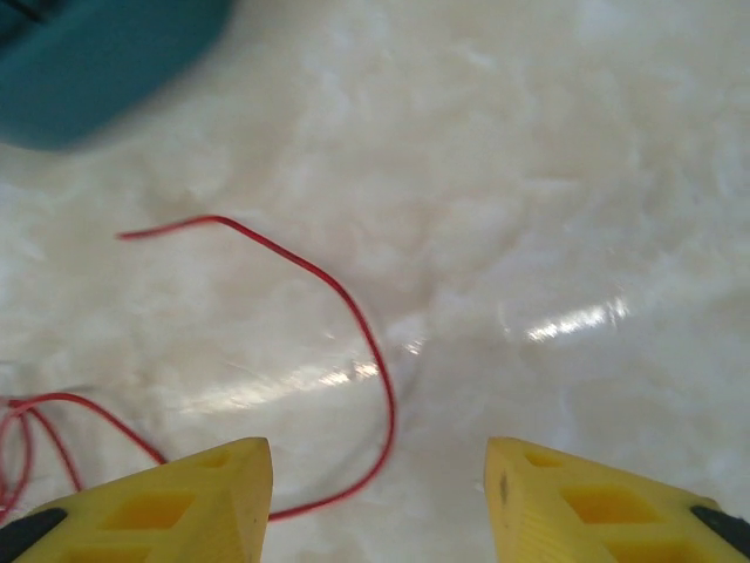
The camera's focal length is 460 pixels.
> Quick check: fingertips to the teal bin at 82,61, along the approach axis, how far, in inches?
4.8
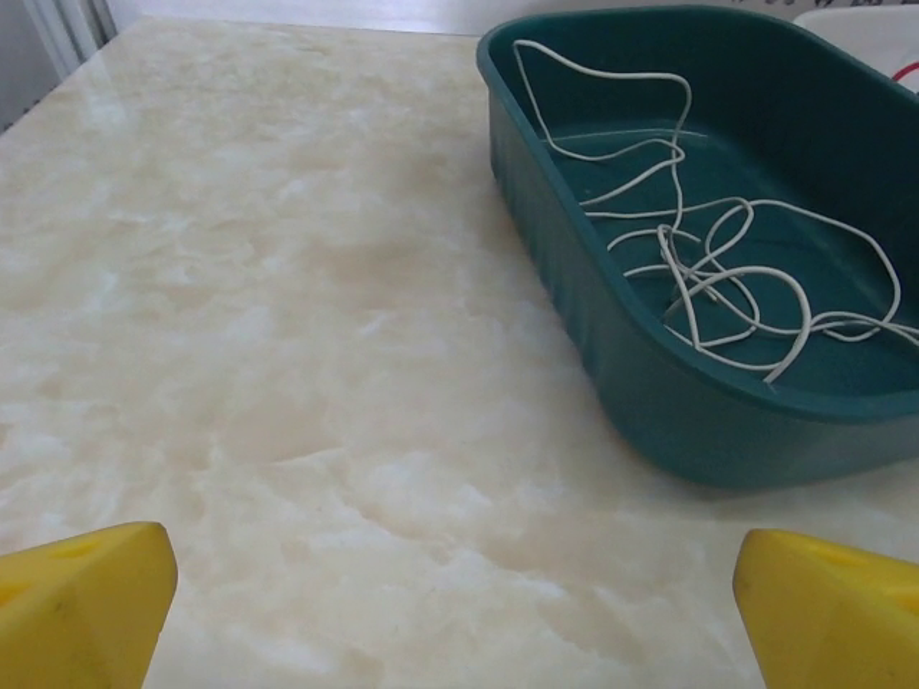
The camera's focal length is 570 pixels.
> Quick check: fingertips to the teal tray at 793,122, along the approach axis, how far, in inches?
8.9
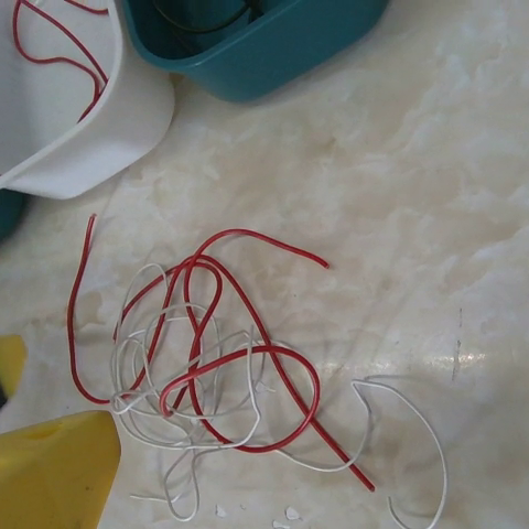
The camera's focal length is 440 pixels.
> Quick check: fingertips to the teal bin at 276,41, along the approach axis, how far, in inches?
7.8
